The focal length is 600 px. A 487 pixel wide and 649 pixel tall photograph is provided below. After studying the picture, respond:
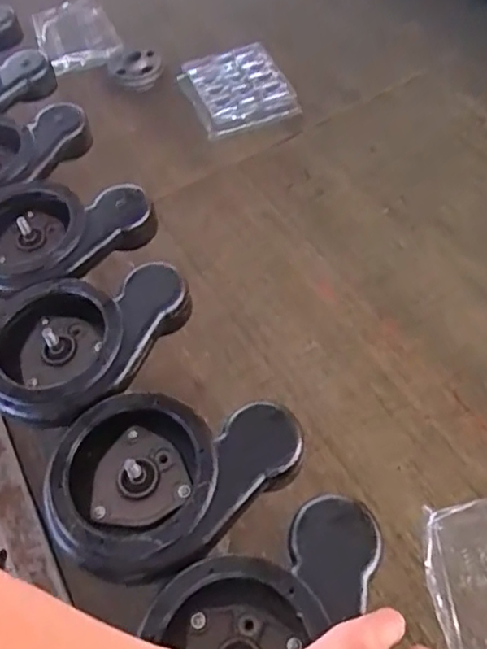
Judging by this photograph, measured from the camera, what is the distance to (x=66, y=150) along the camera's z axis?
2.033 feet

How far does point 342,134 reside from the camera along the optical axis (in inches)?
33.92

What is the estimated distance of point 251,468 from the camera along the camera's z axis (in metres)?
0.394

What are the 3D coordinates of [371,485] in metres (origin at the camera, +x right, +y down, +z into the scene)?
(0.119, 0.149, 0.571)

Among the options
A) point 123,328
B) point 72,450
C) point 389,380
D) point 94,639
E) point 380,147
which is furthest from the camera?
point 380,147

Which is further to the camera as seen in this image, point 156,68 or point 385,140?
point 156,68

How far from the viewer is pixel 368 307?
68.3 centimetres

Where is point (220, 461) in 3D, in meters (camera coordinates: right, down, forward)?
(-0.015, 0.089, 0.396)

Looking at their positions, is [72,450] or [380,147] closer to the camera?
[72,450]

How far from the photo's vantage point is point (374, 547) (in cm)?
36.2

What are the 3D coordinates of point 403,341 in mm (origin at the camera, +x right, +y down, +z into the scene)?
(172, 18, 651)

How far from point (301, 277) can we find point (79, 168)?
39.1 cm

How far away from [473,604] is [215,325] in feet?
1.195

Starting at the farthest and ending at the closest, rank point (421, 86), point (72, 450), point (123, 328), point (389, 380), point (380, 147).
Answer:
1. point (421, 86)
2. point (380, 147)
3. point (389, 380)
4. point (123, 328)
5. point (72, 450)

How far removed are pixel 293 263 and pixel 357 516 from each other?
40.6 centimetres

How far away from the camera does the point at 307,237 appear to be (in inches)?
29.65

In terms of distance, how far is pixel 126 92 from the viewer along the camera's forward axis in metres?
0.944

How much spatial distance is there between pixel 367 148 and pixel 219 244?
0.266 metres

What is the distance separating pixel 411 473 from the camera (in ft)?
1.890

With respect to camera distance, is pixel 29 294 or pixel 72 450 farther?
pixel 29 294

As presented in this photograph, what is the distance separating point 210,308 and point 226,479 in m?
0.332

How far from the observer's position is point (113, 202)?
0.541m

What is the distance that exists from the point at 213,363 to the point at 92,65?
606 millimetres
